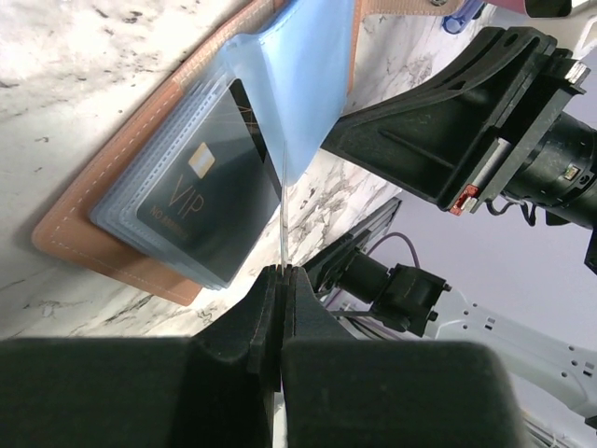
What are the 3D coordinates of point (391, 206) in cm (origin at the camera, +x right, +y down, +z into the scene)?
(18.2, -4.4, 74.2)

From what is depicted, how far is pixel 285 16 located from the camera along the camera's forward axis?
0.12 m

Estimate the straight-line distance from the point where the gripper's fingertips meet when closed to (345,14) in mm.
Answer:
112

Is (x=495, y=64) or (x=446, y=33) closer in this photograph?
(x=495, y=64)

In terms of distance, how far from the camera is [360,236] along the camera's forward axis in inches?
22.72

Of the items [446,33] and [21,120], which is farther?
[446,33]

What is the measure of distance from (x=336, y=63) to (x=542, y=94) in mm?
112

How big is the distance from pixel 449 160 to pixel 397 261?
2.128 ft

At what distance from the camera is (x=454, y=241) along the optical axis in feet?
2.50

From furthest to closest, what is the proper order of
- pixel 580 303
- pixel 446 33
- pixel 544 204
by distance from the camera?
pixel 580 303 > pixel 446 33 > pixel 544 204

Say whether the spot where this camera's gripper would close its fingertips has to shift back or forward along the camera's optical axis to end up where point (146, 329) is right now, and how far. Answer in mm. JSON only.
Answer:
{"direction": "forward", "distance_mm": 22}

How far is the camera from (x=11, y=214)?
3.43 inches

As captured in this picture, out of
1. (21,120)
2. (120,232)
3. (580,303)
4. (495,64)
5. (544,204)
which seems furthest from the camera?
(580,303)

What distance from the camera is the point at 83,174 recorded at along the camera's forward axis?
0.317ft

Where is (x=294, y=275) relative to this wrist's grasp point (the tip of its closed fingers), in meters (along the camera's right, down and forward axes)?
(0.004, -0.002, -0.020)

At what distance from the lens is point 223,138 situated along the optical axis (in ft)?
0.40

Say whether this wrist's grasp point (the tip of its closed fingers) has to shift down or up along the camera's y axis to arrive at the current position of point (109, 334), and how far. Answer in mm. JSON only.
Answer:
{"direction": "down", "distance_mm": 24}

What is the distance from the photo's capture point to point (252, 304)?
0.10m

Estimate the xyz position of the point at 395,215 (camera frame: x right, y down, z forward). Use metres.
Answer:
(0.205, -0.030, 0.804)

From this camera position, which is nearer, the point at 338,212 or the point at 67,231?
the point at 67,231

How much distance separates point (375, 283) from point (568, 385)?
0.796ft

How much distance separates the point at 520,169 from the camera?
21.2 centimetres

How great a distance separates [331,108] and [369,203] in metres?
0.33

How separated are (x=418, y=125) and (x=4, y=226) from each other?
192mm

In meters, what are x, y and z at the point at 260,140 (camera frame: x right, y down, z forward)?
(-0.016, -0.035, 0.144)

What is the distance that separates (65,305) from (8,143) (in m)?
0.06

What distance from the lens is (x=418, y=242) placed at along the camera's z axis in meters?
0.80
